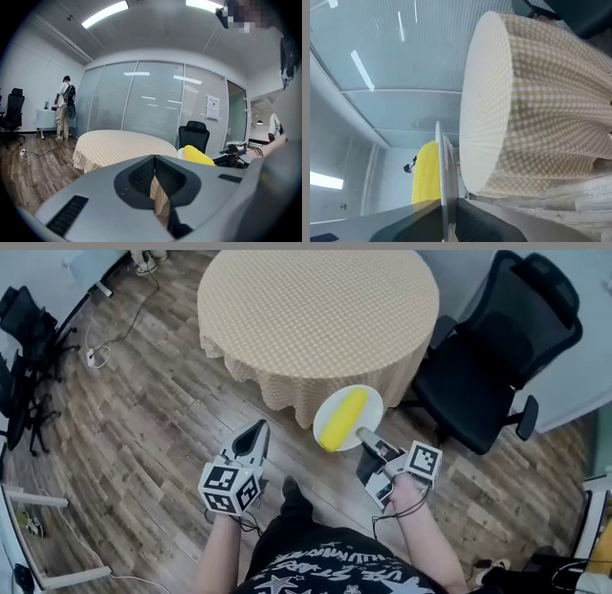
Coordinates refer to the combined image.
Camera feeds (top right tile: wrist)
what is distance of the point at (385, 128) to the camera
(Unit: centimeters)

220.3cm

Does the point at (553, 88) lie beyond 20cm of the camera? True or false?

true

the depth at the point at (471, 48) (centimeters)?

84.0cm

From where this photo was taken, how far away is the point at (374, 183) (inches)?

105.5in

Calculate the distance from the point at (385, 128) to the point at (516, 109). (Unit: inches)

98.9in

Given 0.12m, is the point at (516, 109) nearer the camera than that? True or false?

false

